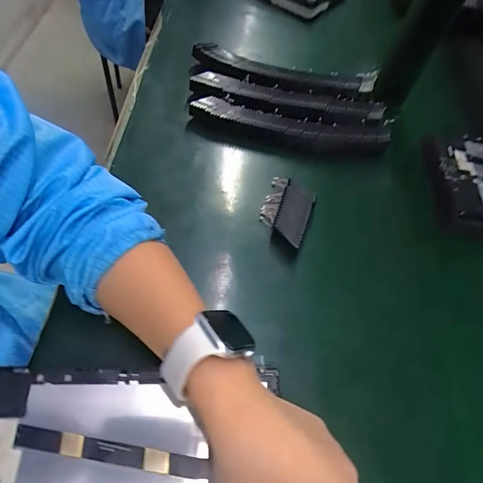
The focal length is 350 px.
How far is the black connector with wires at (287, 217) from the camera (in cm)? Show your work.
Opposite edges: (275, 177), (298, 249)
Actual span ≈ 8.9 cm
Span in pixels = √((298 - 275)² + (249 - 177)²) = 76 px
Depth = focal length × actual span / span in pixels = 350 × 8.9 / 76 = 41.0 cm
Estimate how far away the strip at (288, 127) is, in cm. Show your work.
Opposite edges: (189, 112), (387, 145)
Actual span ≈ 27.3 cm
Span in pixels = √((387 - 189)² + (145 - 112)²) = 201 px
Depth = focal length × actual span / span in pixels = 350 × 27.3 / 201 = 47.5 cm
